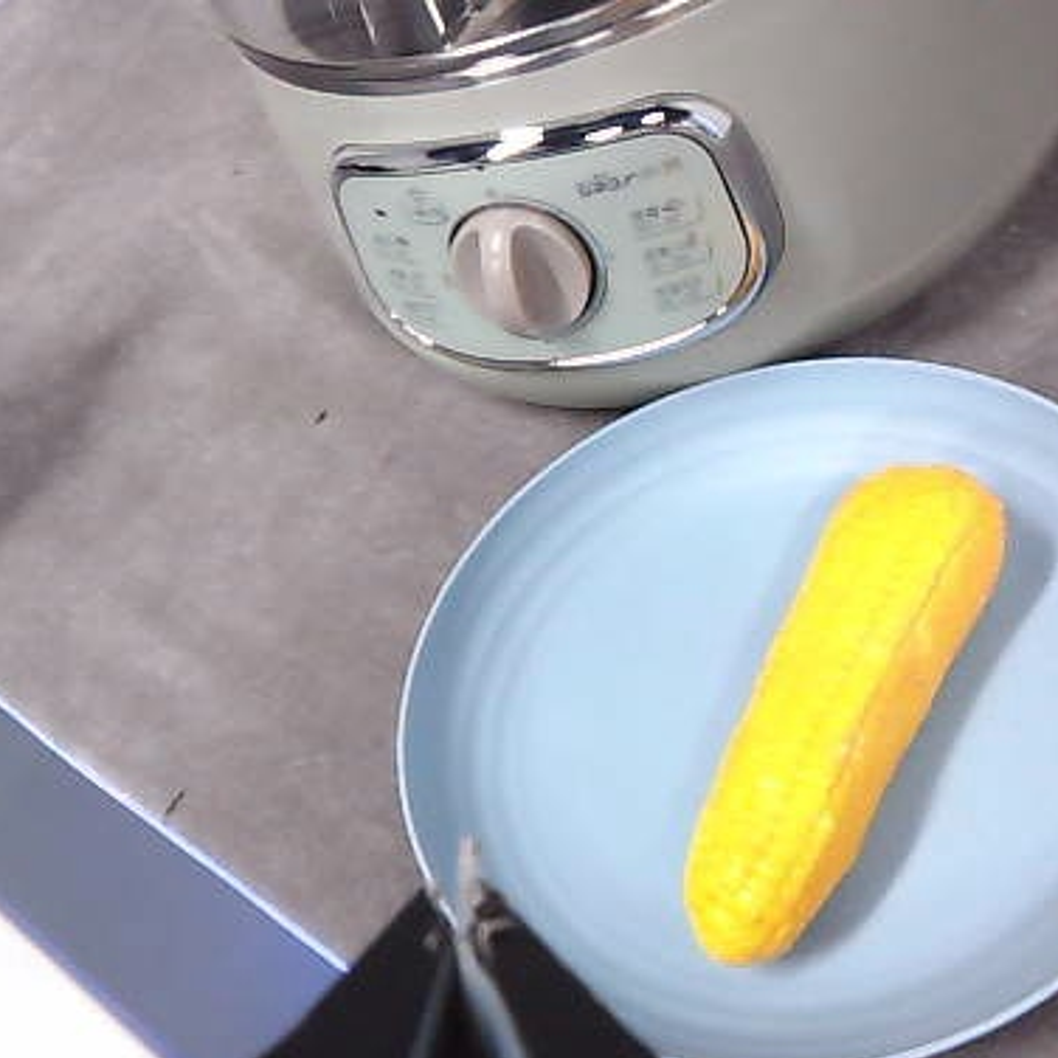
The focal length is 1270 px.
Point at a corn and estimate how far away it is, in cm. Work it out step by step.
Pixel: (901, 575)
Endpoints: (709, 955), (952, 469)
Apparent size = sqrt((952 - 709)^2 + (955 - 469)^2) = 543 px
Real size: about 13.0 cm
Depth = focal length * real size / apparent size = 1270 * 13.0 / 543 = 30.4 cm
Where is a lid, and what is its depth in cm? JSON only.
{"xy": [319, 54], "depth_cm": 34.0}
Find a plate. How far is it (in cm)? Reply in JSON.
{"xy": [600, 626], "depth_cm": 36.4}
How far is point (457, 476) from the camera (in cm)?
42.6
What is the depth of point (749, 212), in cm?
31.7
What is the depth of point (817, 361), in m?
0.355
